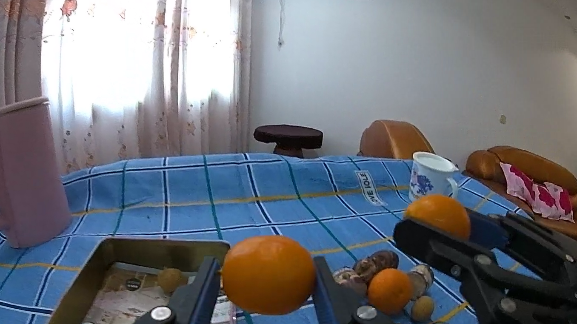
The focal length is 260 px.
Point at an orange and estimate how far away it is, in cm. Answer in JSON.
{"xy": [269, 274], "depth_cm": 9.5}
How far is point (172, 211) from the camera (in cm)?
39.9
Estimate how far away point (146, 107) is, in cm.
127.7
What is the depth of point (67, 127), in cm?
79.3
